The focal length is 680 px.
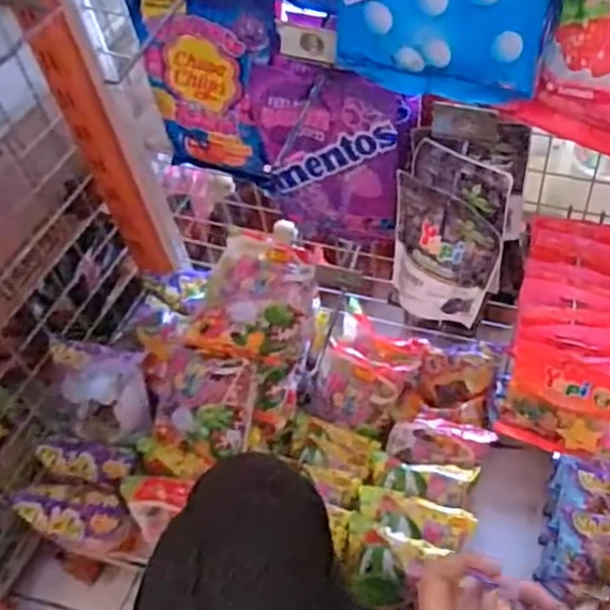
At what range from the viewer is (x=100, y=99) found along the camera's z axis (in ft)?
2.687

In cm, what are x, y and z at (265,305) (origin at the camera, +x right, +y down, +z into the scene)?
(-3.6, -0.4, 87.9)

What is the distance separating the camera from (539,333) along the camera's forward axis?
636 millimetres

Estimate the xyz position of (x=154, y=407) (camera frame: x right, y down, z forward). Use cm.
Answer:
(-16.8, 12.1, 91.3)

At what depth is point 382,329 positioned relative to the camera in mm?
1038

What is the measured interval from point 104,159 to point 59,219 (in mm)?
116

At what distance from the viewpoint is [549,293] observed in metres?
0.653

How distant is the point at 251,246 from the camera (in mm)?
917

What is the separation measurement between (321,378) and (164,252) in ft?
0.914

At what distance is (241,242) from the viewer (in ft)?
3.021

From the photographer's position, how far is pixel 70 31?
746 mm

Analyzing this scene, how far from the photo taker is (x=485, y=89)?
426 mm

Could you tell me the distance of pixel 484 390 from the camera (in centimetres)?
95.7

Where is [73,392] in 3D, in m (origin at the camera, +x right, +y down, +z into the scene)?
(-0.270, 0.103, 0.946)

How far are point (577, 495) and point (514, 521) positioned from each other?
16.9cm

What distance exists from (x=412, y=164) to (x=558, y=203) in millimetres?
224
